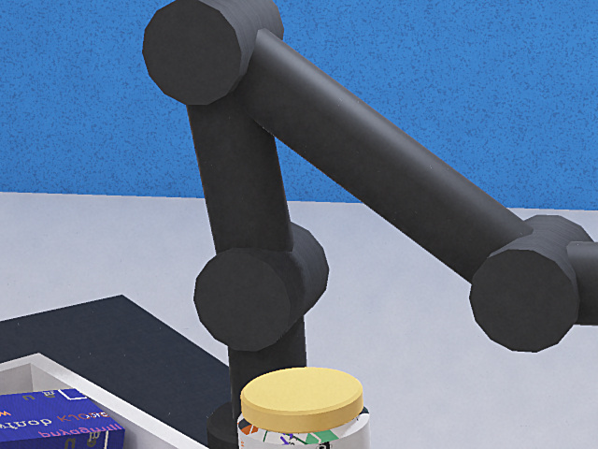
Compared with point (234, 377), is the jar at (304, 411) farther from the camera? nope
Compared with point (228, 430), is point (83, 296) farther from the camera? yep
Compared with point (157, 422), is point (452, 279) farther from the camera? yep
